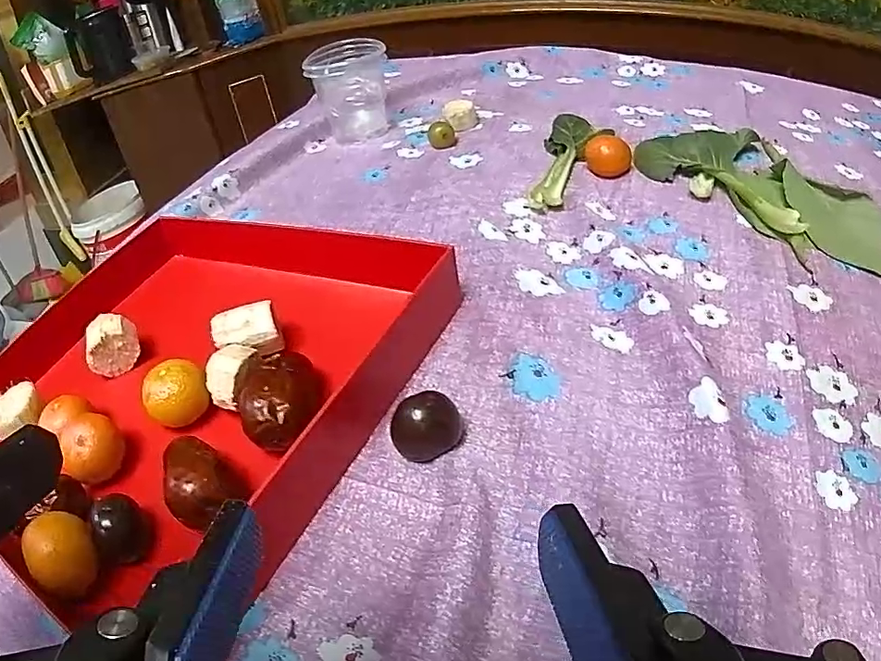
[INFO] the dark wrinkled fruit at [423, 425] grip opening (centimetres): 3
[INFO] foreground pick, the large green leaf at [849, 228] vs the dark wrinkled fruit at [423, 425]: dark wrinkled fruit
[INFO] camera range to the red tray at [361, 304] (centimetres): 30
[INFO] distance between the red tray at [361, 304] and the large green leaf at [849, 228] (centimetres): 32
